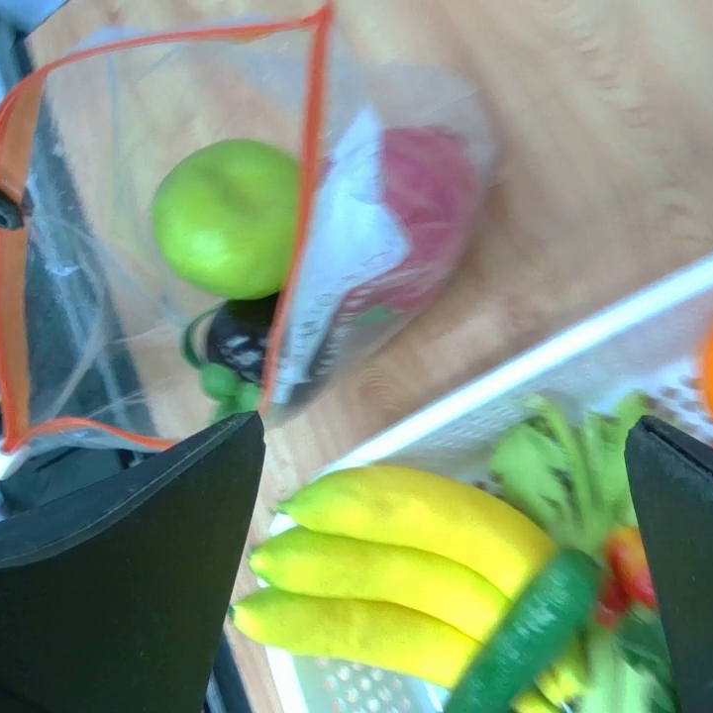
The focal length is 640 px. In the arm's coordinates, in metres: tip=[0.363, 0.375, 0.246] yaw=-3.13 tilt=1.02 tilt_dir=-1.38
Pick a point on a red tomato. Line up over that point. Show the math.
Red tomato: pixel (624, 546)
Where the gripper would land: (550, 427)
Error right in the image ≈ 0.036 m
Error up in the image ≈ -0.054 m
Image right, in the arm's axes = (cos(yaw), sin(yaw)) = (cos(-3.13), sin(-3.13)) = (-1.000, -0.012)
Image up, in the arm's axes = (-sin(yaw), cos(yaw)) = (0.012, -1.000)
Move = error right * image right + error up * image up = 0.036 * (-1.000, -0.012) + (-0.054) * (0.012, -1.000) = (-0.037, 0.054) m
New position = tip + move = (0.363, 0.375) + (-0.037, 0.054) = (0.326, 0.429) m
Length of the move = sqrt((-0.037)^2 + 0.054^2) = 0.065 m
Lined up to begin with (within 0.02 m)? 0.065 >= 0.02, so no
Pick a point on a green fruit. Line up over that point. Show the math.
Green fruit: pixel (224, 204)
Where the gripper would land: (550, 427)
Error right in the image ≈ -0.121 m
Error up in the image ≈ 0.095 m
Image right, in the arm's axes = (cos(yaw), sin(yaw)) = (cos(-3.13), sin(-3.13)) = (-1.000, -0.012)
Image up, in the arm's axes = (-sin(yaw), cos(yaw)) = (0.012, -1.000)
Move = error right * image right + error up * image up = -0.121 * (-1.000, -0.012) + 0.095 * (0.012, -1.000) = (0.122, -0.094) m
New position = tip + move = (0.363, 0.375) + (0.122, -0.094) = (0.485, 0.281) m
Length of the move = sqrt(0.122^2 + (-0.094)^2) = 0.154 m
Lined up to begin with (within 0.02 m)? 0.154 >= 0.02, so no
